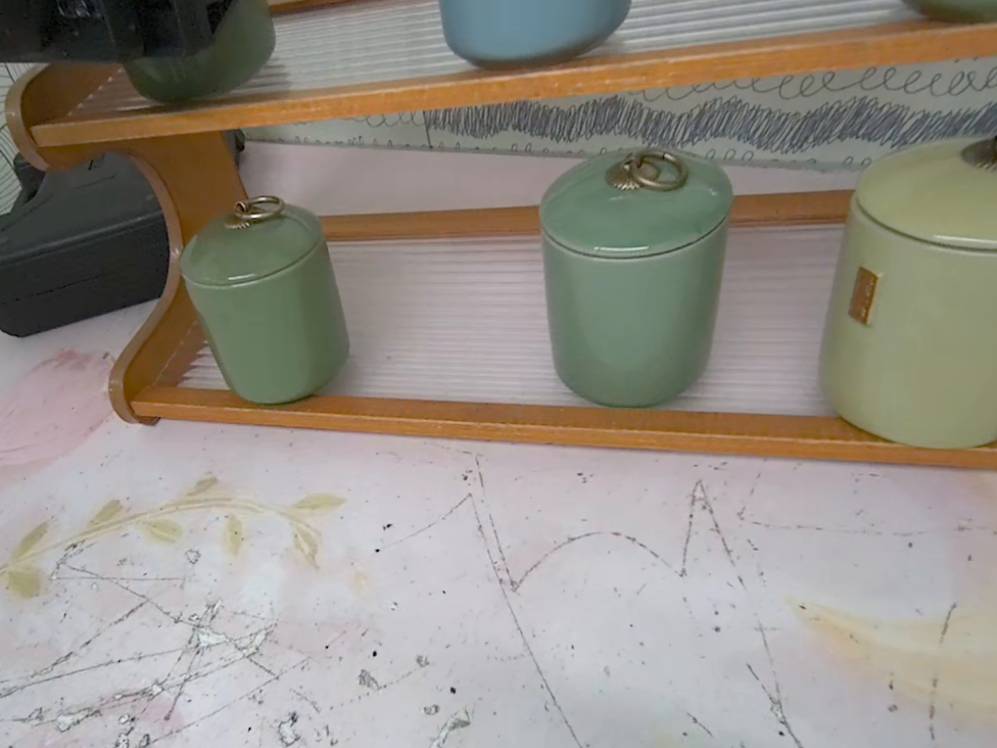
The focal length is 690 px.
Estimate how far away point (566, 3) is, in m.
0.243
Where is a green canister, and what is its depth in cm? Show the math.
Pixel: (635, 211)
Edge pixels: (545, 265), (720, 290)
Apparent span = sqrt((720 - 545)^2 + (290 - 265)^2) = 177 px
Actual span ≈ 7.5 cm
Depth = focal length * actual span / apparent span = 690 * 7.5 / 177 = 29.2 cm
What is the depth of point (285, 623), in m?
0.321
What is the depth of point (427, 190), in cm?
54.2
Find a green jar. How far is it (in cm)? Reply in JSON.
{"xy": [983, 228], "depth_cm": 22.7}
